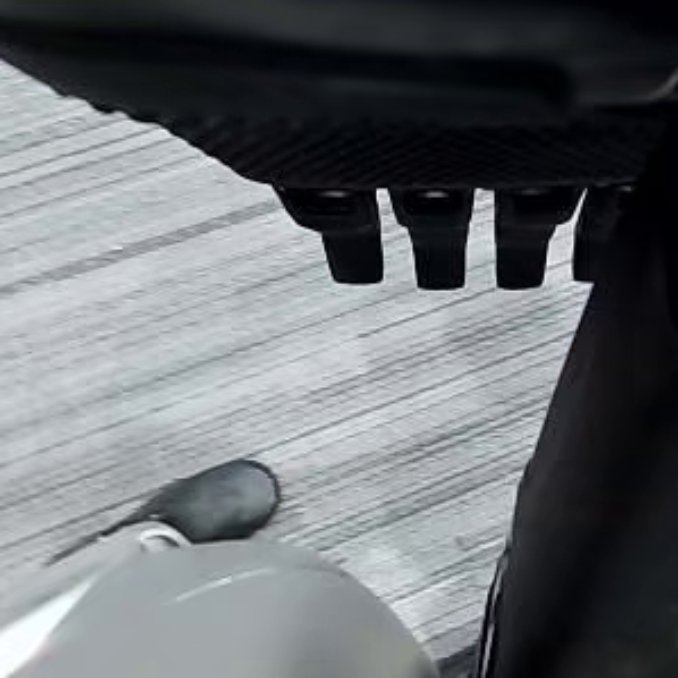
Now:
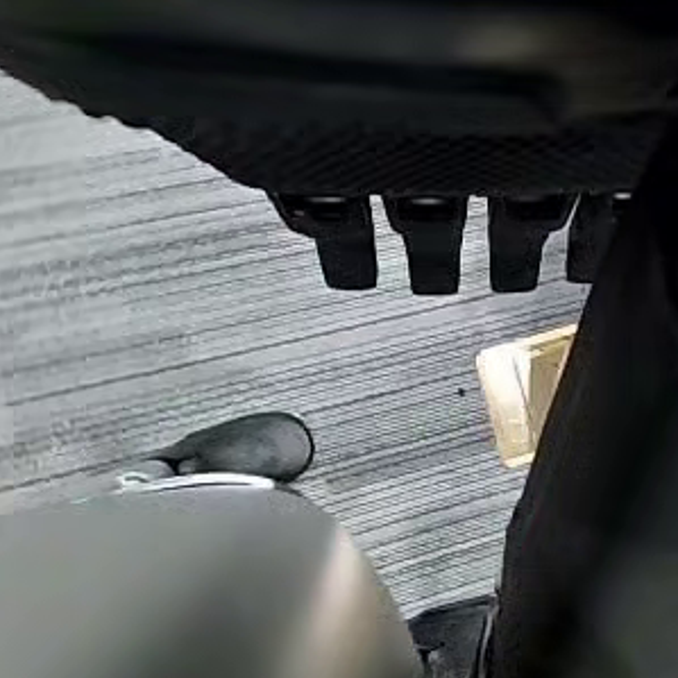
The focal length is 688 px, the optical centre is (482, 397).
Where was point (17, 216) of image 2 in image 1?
hidden
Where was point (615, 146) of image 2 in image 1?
on the gripper
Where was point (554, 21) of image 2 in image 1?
on the gripper
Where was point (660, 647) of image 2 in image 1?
on the gripper
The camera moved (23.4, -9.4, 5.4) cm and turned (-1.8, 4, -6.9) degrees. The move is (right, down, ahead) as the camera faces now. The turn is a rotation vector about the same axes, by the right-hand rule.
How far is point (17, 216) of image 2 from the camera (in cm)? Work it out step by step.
In image 1: hidden, so can't triangulate
Depth ≈ 54.9 cm
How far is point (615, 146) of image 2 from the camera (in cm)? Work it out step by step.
In image 1: it moves with the camera, so can't triangulate
Depth ≈ 7.0 cm
